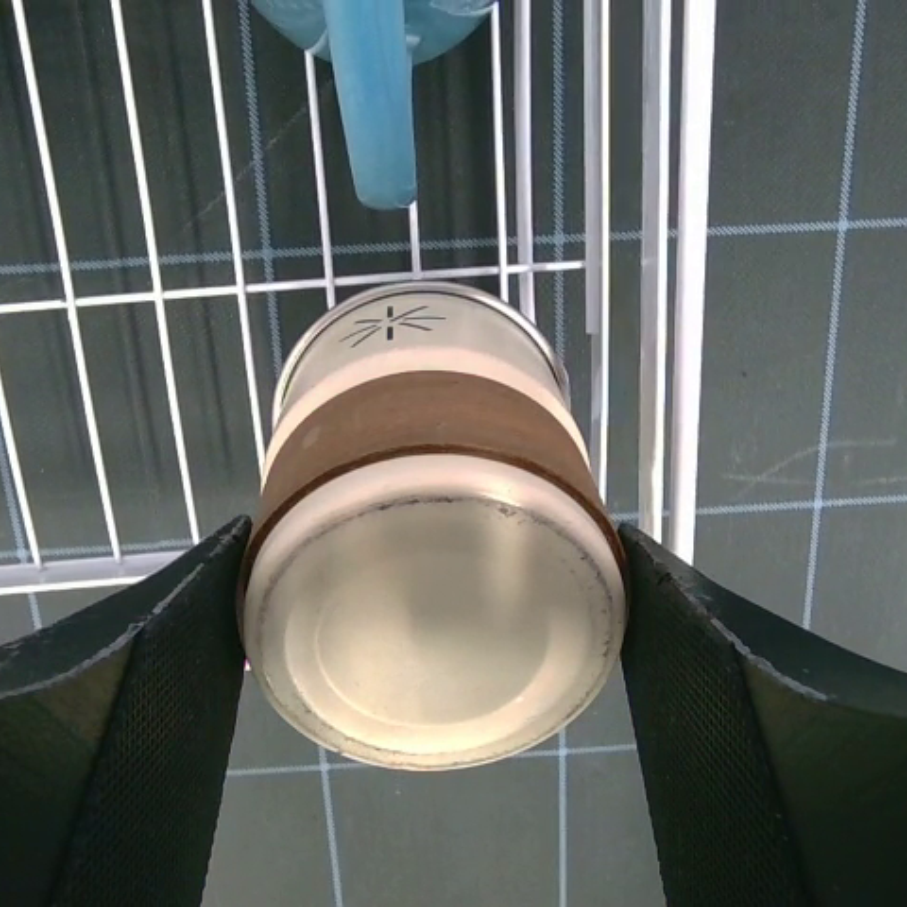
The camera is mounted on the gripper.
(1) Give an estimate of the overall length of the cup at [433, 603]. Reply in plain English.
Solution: The estimated length of the cup at [433, 603] is 10.4 centimeters.
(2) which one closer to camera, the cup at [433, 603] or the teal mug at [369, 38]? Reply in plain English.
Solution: Between the cup at [433, 603] and the teal mug at [369, 38], the one closer to the camera is the cup.
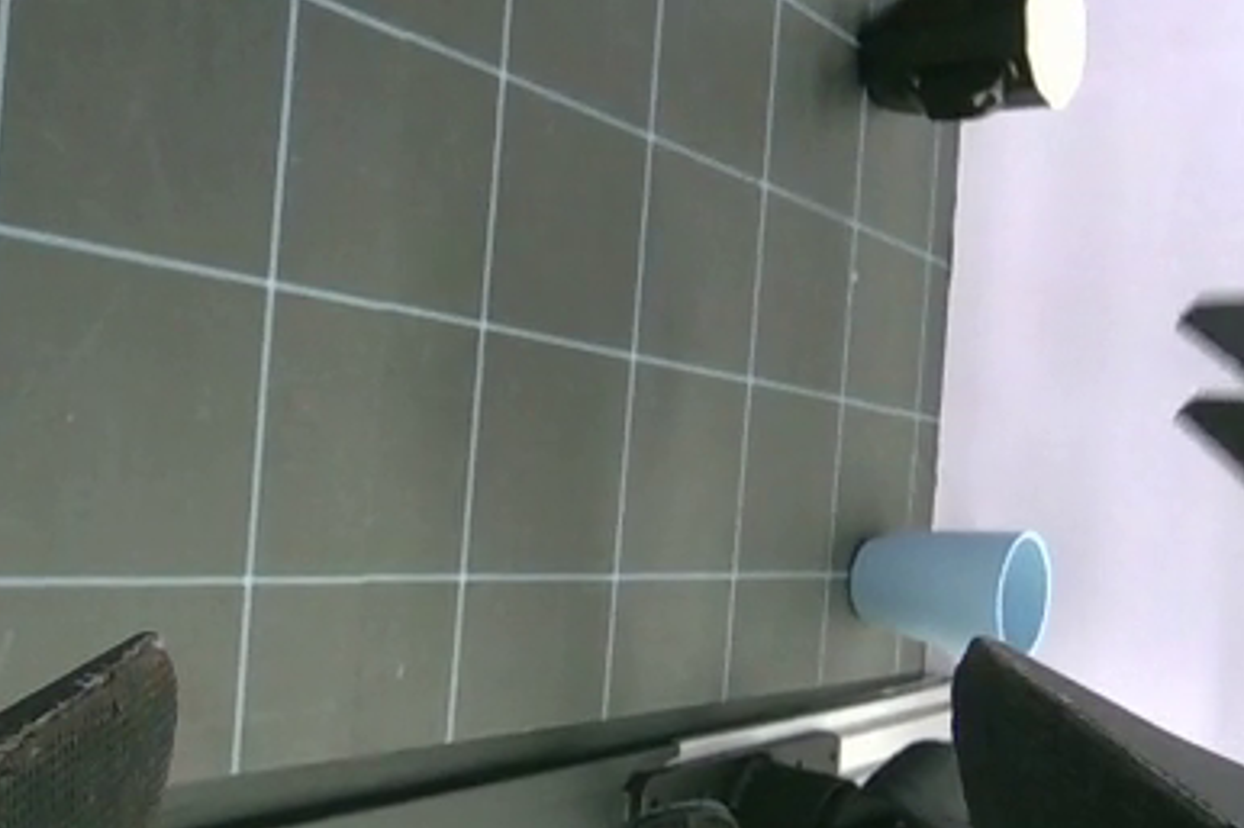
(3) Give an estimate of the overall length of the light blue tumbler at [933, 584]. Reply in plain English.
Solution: The estimated length of the light blue tumbler at [933, 584] is 11.8 centimeters.
